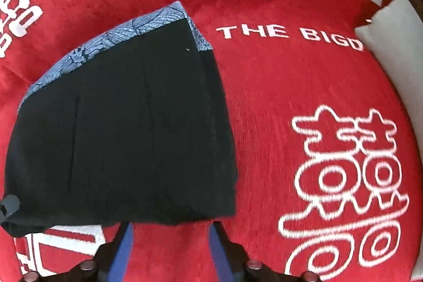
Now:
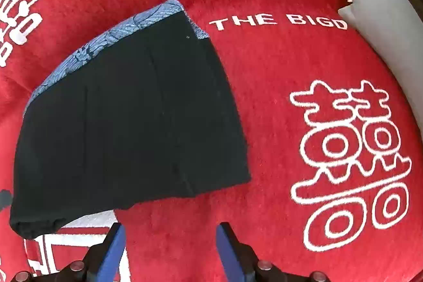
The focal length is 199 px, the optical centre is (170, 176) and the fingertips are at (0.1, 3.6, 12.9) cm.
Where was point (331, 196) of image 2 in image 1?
[319, 231]
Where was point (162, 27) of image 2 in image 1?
[161, 35]
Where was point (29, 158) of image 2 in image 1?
[19, 160]
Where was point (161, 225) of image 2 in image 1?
[143, 243]
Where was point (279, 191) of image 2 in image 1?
[265, 223]
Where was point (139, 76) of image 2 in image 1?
[132, 90]
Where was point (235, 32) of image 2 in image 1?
[242, 42]
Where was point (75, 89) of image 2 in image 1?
[67, 93]
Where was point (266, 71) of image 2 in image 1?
[271, 90]
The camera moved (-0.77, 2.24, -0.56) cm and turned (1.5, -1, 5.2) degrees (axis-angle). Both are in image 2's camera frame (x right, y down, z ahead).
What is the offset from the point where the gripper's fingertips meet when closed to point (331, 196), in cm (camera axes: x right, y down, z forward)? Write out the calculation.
Same point in image 1: (319, 231)
Lens distortion: too large to triangulate
Depth by eye: about 13.7 cm
Right of the camera: about 14.7 cm
Down from the camera: about 1.8 cm
From the fingertips = (right, down, depth) - fingertips = (14.7, 1.8, 13.7) - (0.1, 3.6, 12.9) = (14.6, -1.8, 0.8) cm
Would the fingertips close on that exact spot? no
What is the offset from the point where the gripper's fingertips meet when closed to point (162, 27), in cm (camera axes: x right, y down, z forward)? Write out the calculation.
Same point in image 1: (161, 35)
Lens distortion: too large to triangulate
Depth by eye: about 14.0 cm
Right of the camera: about -0.7 cm
Down from the camera: about -13.2 cm
From the fingertips = (right, down, depth) - fingertips = (-0.7, -13.2, 14.0) - (0.1, 3.6, 12.9) = (-0.8, -16.8, 1.1) cm
Would the fingertips close on that exact spot? no
